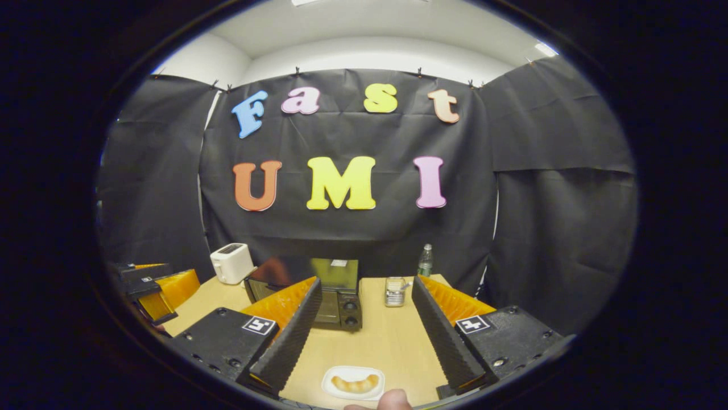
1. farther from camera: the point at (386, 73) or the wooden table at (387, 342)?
the point at (386, 73)
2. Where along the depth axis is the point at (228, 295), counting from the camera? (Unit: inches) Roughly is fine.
20 inches
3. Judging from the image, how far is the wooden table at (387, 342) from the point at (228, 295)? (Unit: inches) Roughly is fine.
25 inches
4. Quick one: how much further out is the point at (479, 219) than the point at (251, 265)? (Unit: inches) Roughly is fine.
6 inches
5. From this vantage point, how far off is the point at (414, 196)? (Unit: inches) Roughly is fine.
36 inches
